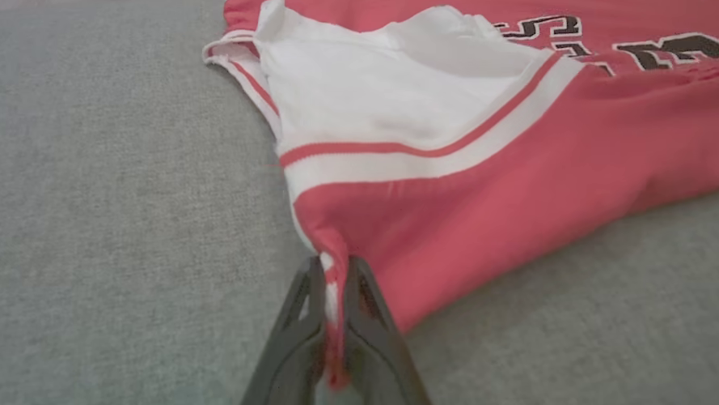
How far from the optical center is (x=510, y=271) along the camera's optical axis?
13.0 cm

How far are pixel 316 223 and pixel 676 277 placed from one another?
122 mm

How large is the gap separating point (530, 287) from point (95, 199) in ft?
0.485

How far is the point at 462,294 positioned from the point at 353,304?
46 mm

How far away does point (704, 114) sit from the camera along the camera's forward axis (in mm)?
190

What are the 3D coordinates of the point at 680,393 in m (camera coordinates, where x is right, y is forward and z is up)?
(0.091, 0.109, -0.054)

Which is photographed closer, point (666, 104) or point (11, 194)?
point (11, 194)

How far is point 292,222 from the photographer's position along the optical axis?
13.1cm

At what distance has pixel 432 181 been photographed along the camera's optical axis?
0.132m

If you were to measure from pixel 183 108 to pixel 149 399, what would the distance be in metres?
0.121

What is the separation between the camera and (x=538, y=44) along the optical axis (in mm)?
229

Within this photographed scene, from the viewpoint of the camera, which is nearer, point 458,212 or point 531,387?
point 531,387

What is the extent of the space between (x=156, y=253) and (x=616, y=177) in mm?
161

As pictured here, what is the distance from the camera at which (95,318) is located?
103 mm

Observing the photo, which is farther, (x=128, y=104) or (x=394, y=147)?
(x=128, y=104)

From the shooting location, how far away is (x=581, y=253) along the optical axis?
0.137m

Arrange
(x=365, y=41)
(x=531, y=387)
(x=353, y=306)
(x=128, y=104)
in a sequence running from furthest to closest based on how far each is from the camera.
(x=365, y=41), (x=128, y=104), (x=531, y=387), (x=353, y=306)

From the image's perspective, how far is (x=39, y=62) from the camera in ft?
0.631

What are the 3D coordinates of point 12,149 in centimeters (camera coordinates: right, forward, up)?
(-13.6, 14.6, 2.1)

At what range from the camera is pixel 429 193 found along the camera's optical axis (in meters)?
0.129

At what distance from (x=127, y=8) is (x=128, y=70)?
8.7 centimetres

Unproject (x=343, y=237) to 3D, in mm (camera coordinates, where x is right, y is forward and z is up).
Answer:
(-5, 113, -10)

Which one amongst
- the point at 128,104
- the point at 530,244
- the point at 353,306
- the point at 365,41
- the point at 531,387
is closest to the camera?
the point at 353,306
